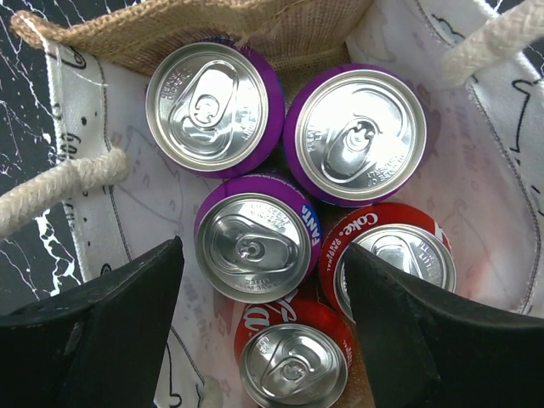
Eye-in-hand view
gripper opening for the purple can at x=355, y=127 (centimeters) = 5.9
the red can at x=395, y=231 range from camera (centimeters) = 14.6
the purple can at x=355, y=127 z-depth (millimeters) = 137
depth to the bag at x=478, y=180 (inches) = 5.8
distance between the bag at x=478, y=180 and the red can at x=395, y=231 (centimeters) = 4.5
